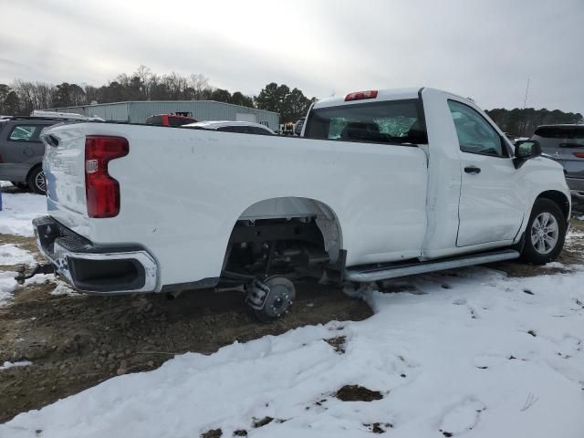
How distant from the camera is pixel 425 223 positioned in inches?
157

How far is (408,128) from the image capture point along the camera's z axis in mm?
4125

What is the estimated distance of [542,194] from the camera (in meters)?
5.29

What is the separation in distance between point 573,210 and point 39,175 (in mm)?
12611

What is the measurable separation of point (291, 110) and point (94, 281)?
7218cm

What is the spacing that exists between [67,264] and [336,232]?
6.62ft

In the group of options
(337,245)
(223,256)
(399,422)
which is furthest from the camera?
(337,245)

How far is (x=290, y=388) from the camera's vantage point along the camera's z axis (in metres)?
2.60

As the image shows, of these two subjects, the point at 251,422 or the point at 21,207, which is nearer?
the point at 251,422

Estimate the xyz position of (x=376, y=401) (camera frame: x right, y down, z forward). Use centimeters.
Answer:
(50, 107, 248)

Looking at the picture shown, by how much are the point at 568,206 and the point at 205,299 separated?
15.8 feet

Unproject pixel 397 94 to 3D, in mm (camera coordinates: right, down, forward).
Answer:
(1054, -1246, 4207)

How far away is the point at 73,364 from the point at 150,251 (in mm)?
1009

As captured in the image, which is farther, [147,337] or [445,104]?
[445,104]

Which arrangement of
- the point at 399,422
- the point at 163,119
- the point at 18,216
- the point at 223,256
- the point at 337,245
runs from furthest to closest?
the point at 163,119, the point at 18,216, the point at 337,245, the point at 223,256, the point at 399,422

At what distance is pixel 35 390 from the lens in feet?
8.48

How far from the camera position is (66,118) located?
11.8m

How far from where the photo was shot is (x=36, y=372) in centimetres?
278

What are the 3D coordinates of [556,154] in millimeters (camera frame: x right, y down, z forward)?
(5673, -1381, 9031)

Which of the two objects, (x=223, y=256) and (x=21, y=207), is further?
(x=21, y=207)

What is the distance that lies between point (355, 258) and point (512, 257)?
7.43 feet

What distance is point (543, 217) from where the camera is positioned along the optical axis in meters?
5.31

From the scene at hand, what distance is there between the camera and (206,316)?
12.0 feet
